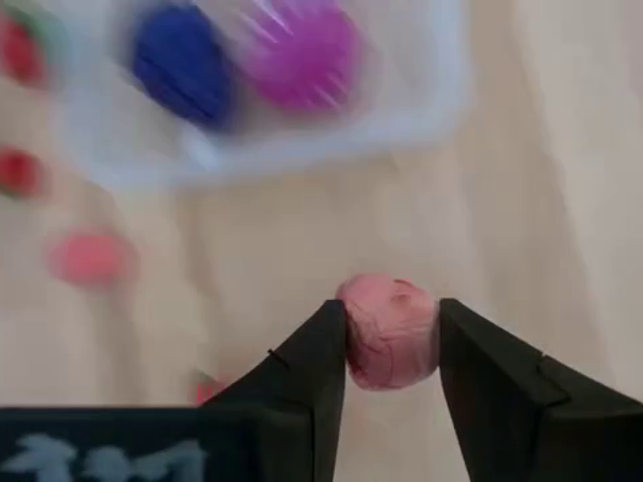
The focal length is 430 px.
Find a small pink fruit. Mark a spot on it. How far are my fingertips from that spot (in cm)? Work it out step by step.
Where the fingertips would meet: at (390, 317), depth ≈ 10.9 cm
Small pink fruit: at (389, 331), depth ≈ 9.7 cm
Forward = object depth - fingertip depth = 9.7 - 10.9 = -1.2 cm
Right of the fingertips ≈ -0.1 cm
Down from the fingertips ≈ 0.1 cm
Total distance = √(forward² + right² + down²) = √((-1.2)² + (-0.1)² + 0.1²) = 1.2 cm
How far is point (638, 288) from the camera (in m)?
0.21
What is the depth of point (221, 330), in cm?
22.8
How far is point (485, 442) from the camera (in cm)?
7.4
